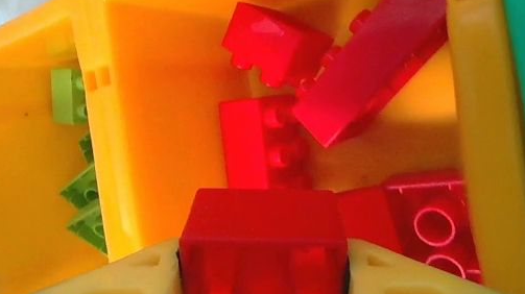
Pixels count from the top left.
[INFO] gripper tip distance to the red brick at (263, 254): 1.8 cm
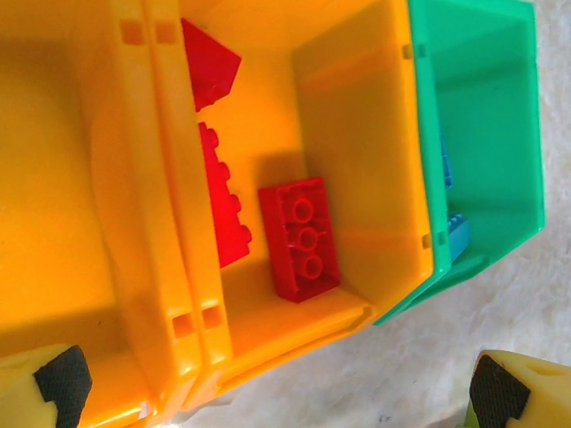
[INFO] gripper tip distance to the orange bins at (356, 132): 14.2 cm
